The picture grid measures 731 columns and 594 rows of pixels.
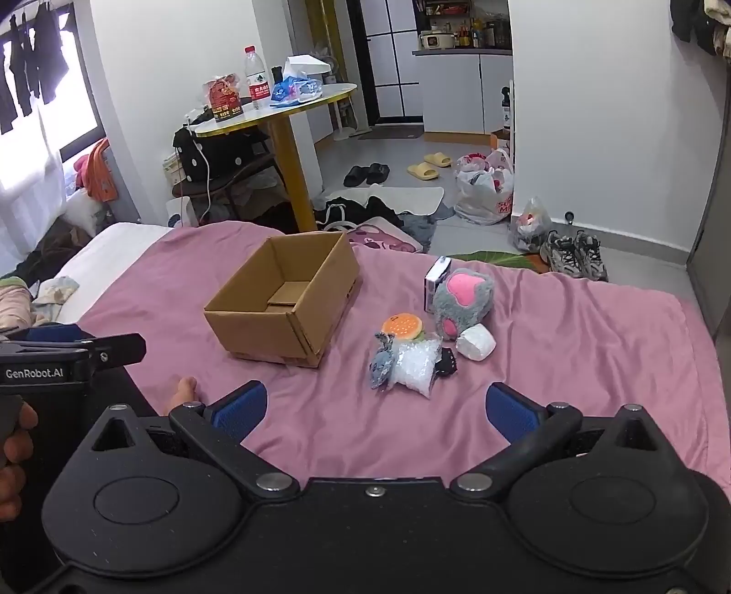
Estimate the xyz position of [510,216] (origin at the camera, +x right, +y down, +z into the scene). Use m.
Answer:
(0.628, -0.403, 1.474)

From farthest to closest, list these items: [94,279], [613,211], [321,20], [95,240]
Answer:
[321,20]
[613,211]
[95,240]
[94,279]

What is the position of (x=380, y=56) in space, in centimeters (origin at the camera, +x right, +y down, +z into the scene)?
(4.5, -221.7, 248.4)

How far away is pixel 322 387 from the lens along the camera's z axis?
0.416 m

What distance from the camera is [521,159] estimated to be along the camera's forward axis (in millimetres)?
1197

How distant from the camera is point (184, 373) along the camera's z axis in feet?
1.510

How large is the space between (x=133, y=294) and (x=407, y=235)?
1012 mm

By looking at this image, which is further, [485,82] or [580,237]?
[485,82]

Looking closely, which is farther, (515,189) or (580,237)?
(515,189)

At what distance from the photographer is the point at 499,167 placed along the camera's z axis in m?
1.406

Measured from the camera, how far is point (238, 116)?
869 millimetres

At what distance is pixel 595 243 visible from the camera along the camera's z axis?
1062 mm

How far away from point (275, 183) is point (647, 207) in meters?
1.804

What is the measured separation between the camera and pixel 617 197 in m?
1.084

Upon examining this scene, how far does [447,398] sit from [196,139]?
1420 millimetres

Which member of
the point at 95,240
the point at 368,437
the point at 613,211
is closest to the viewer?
the point at 368,437

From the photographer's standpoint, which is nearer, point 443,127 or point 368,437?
point 368,437

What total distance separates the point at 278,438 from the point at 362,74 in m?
3.228

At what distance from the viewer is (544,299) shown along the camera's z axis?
1.527 ft

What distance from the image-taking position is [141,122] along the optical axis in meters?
1.167

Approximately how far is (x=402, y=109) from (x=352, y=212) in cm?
196.0

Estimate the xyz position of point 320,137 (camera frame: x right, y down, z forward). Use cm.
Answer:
(-48.8, -144.4, 271.0)

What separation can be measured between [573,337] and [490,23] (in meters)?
2.601
